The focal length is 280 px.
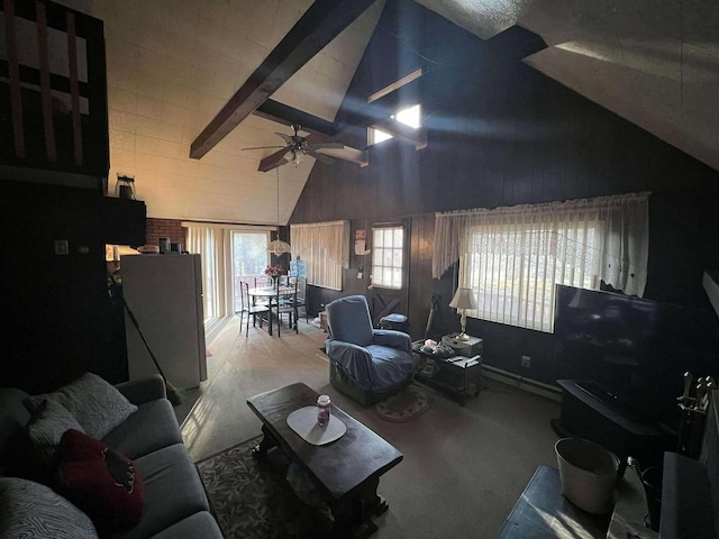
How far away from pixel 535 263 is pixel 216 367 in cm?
402

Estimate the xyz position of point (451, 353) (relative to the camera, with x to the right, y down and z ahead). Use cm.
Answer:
(98, 89, 299)

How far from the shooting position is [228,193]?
530 cm

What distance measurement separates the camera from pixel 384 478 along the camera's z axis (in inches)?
75.5

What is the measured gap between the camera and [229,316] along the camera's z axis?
6.16 meters

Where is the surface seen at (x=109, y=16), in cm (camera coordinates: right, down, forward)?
(-243, -246, 271)

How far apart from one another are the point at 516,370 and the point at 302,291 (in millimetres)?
4470

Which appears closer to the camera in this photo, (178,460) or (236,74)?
(178,460)

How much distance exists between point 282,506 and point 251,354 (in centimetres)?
266

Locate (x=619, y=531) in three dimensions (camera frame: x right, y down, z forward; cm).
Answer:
(116, 117, 125)

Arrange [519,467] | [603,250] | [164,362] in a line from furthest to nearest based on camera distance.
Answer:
[164,362]
[603,250]
[519,467]

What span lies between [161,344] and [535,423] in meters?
3.75

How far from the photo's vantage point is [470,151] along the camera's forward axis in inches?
134

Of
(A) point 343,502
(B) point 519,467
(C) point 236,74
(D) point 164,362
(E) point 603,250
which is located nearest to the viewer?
(A) point 343,502

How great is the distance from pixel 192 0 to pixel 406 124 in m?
2.60

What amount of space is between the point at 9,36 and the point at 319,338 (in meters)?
4.30

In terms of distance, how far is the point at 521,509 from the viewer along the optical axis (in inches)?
60.4

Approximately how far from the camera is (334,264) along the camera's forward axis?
18.2 ft

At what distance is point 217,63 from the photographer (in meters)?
3.37

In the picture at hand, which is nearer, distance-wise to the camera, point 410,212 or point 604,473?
point 604,473

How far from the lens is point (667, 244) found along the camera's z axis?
2289mm

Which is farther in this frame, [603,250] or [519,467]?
[603,250]

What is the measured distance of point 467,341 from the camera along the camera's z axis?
3.12 meters
